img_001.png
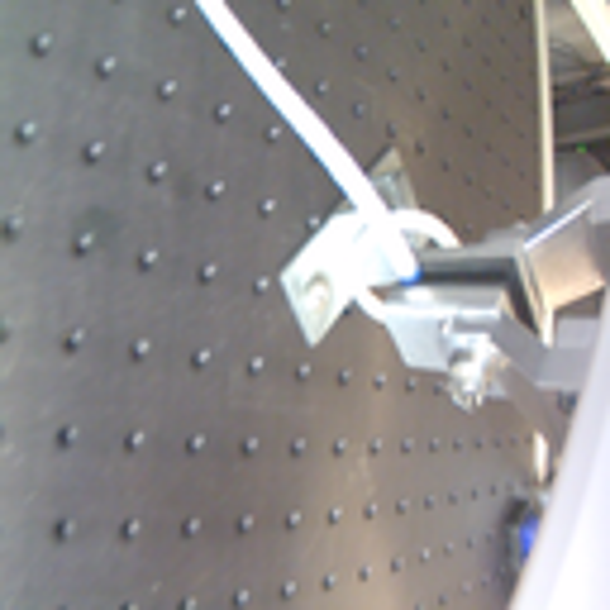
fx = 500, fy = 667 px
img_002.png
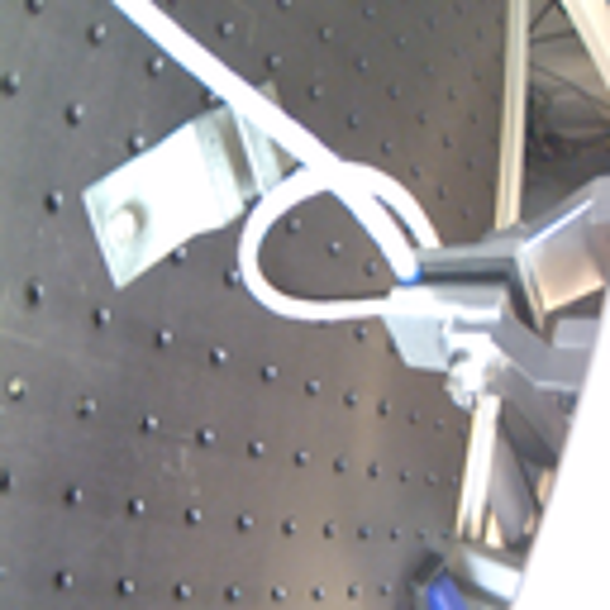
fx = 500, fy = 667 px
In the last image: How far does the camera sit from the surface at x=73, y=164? 6.2 inches
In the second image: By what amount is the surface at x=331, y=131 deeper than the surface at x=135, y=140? 2.1 inches
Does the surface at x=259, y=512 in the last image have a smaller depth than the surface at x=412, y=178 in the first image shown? yes
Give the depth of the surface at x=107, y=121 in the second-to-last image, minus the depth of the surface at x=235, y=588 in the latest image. -1.5 inches
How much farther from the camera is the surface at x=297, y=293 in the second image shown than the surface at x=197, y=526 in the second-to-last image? 1.4 inches
